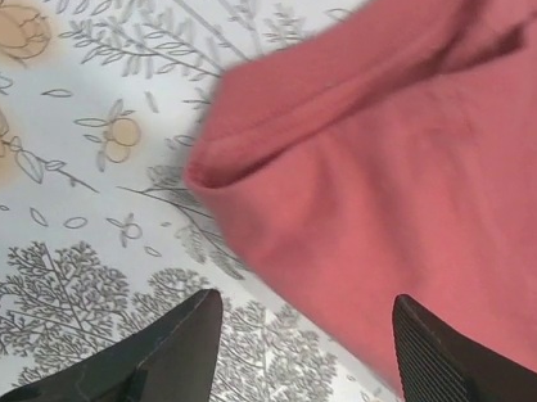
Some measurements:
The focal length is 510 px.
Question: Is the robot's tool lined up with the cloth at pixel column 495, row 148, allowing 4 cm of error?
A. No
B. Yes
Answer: A. No

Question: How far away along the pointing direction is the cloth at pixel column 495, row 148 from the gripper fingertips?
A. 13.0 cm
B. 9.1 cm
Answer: B. 9.1 cm

